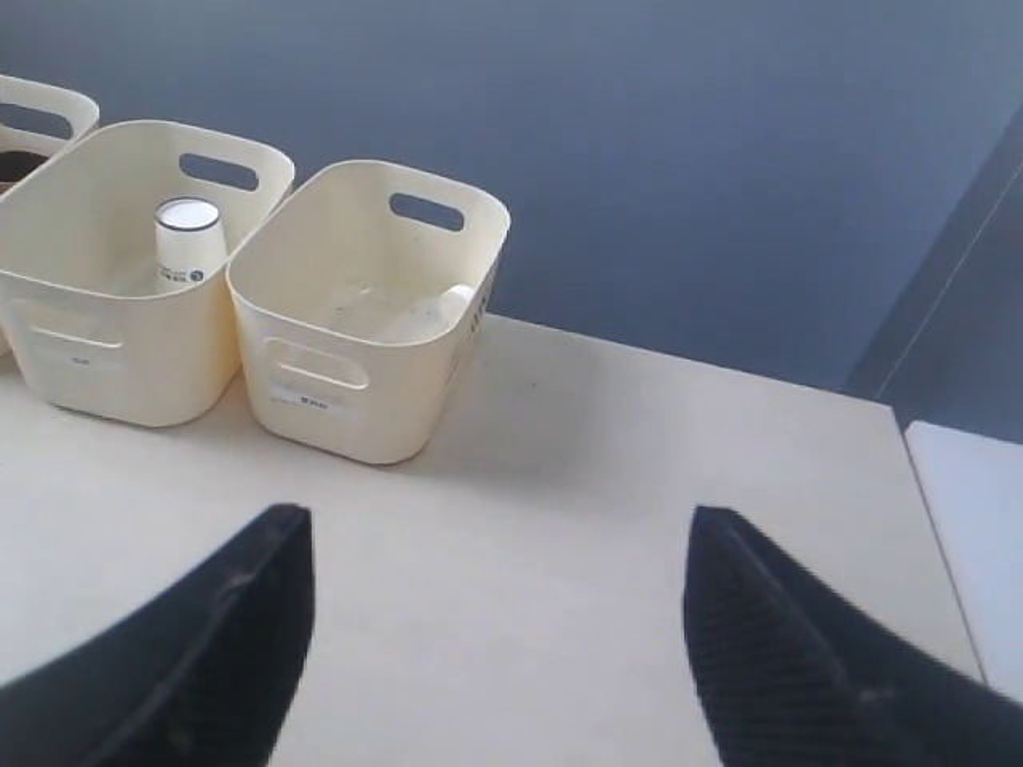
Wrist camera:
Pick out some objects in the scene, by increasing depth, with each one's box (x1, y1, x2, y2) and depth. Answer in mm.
cream plastic basket: [0, 121, 294, 427], 555 mm
white cylindrical container: [155, 197, 227, 292], 696 mm
cream plastic basket: [0, 75, 99, 356], 732 mm
cream plastic basket: [227, 161, 510, 463], 754 mm

